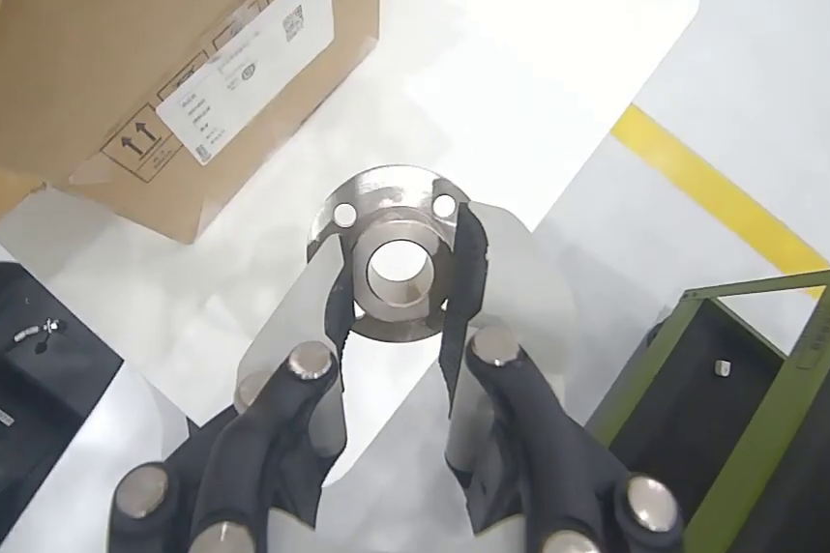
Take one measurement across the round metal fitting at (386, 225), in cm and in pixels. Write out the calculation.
Physical size ≈ 5.1 cm
Endpoints: (365, 335), (398, 165)
Apparent size = √((398 - 365)² + (335 - 165)²) = 173 px
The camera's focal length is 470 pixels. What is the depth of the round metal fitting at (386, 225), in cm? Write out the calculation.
Distance from the camera = focal length × physical size / apparent size = 470 × 5.1 / 173 = 13.9 cm
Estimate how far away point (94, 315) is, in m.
0.36
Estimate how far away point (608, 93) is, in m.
0.41
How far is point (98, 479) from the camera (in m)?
0.59
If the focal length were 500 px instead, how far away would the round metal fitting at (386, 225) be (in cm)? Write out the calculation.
Distance from the camera = focal length × physical size / apparent size = 500 × 5.1 / 173 = 14.7 cm
